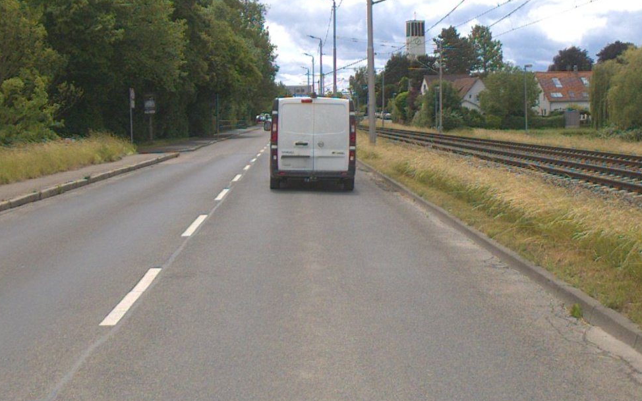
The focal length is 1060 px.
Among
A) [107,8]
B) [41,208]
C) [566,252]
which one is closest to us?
[566,252]

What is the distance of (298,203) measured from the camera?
1900 centimetres

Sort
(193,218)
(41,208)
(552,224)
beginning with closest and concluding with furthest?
(552,224) < (193,218) < (41,208)

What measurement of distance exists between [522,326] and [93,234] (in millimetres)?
7978

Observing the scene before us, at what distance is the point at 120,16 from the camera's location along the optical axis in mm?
53259

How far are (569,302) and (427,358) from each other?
100 inches

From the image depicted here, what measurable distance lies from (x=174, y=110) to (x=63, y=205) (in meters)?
53.4

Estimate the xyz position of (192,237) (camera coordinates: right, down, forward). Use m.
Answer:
(-1.65, 0.44, 13.64)

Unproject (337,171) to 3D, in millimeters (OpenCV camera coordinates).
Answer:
(335, -567, 21881)

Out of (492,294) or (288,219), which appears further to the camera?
(288,219)

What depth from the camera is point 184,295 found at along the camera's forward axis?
366 inches

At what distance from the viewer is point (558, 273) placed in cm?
993

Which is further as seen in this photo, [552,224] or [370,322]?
[552,224]

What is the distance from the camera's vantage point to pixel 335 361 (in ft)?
22.5

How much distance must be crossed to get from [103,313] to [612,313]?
3.92 metres

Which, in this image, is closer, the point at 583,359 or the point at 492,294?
the point at 583,359

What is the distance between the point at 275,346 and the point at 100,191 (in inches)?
679

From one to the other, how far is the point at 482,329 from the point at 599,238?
2826 mm

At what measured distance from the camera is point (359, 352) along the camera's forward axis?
285 inches

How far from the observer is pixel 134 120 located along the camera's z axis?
6449cm

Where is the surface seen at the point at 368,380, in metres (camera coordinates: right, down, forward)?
(0.28, 1.01, 6.37)

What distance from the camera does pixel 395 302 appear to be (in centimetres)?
909

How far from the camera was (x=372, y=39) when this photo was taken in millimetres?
36988
